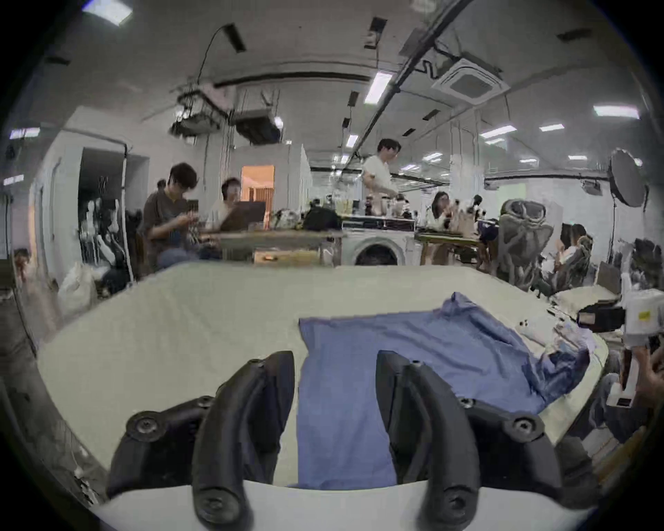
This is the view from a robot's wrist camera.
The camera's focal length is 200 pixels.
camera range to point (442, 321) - 0.514 metres
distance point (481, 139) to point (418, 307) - 7.993 metres
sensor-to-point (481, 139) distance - 4.722 metres
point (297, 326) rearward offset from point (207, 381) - 0.228 metres
